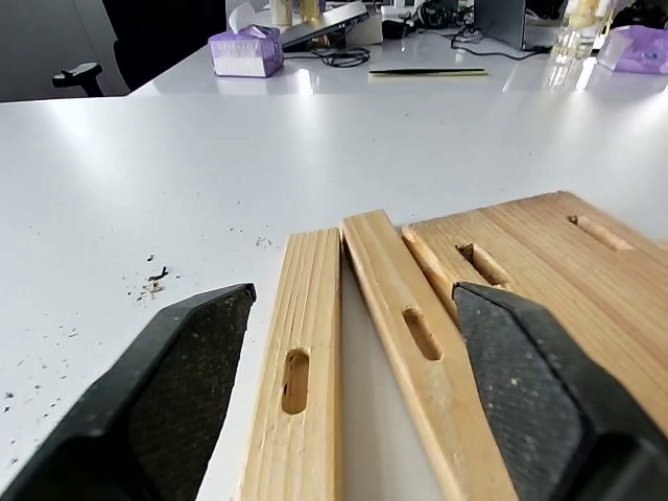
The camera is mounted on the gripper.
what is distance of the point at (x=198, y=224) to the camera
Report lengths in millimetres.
246 millimetres
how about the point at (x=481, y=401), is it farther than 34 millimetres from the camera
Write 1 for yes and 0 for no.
1
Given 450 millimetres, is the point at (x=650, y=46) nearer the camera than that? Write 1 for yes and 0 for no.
0
